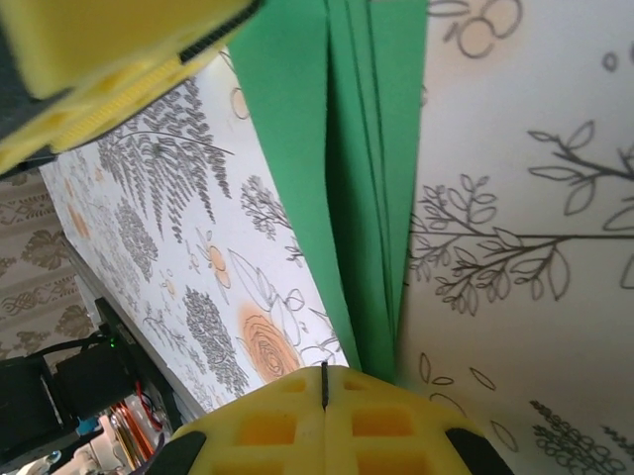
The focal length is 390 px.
(1) Could you estimate how far the surface at [313, 387] is from the camera?
Solution: It's about 0.078 m away.
(2) Could you estimate how far the surface at [371, 210] is from the camera?
Solution: It's about 0.069 m away.
(3) Could you estimate how far the surface at [334, 282] is from the camera?
Solution: It's about 0.080 m away.
(4) Could you estimate how far the surface at [357, 20] is from the camera?
Solution: It's about 0.060 m away.
